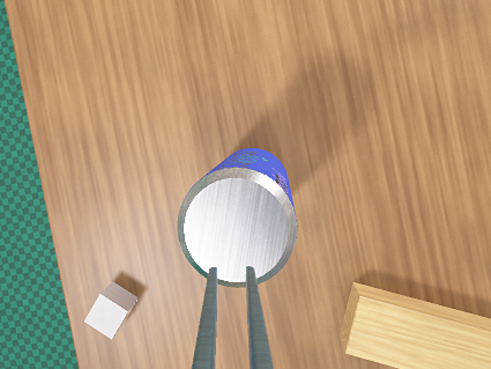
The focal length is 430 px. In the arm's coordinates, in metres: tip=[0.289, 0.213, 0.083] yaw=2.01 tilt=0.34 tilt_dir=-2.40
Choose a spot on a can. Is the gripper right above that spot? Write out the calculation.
Can: pixel (239, 219)
Going straight down, the gripper lands at: (245, 226)
Offset right in the picture ~ -0.002 m
Offset up in the picture ~ 0.003 m
Picture right, in the arm's axes = (cos(yaw), sin(yaw)) = (cos(2.01), sin(2.01)) = (-0.425, 0.905)
Picture up, in the arm's axes = (-sin(yaw), cos(yaw)) = (-0.905, -0.425)
Move = offset right * picture right + offset up * picture up = -0.002 * (-0.425, 0.905) + 0.003 * (-0.905, -0.425) = (-0.002, -0.003) m
New position = tip + move = (0.289, 0.213) + (-0.002, -0.003) = (0.287, 0.210) m
Length of the move = sqrt((-0.002)**2 + (-0.003)**2) = 0.004 m
Lined up (within 0.02 m)? 0.004 < 0.02, so yes
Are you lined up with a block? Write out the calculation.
Block: pixel (111, 309)
Going straight down, the gripper lands at: (245, 226)
Offset right in the picture ~ -0.103 m
Offset up in the picture ~ -0.088 m
Picture right, in the arm's axes = (cos(yaw), sin(yaw)) = (cos(2.01), sin(2.01)) = (-0.425, 0.905)
Picture up, in the arm's axes = (-sin(yaw), cos(yaw)) = (-0.905, -0.425)
Move = offset right * picture right + offset up * picture up = -0.103 * (-0.425, 0.905) + (-0.088) * (-0.905, -0.425) = (0.123, -0.056) m
New position = tip + move = (0.289, 0.213) + (0.123, -0.056) = (0.412, 0.157) m
Length of the move = sqrt(0.123**2 + (-0.056)**2) = 0.135 m
Lined up (within 0.02 m)? 0.135 >= 0.02, so no
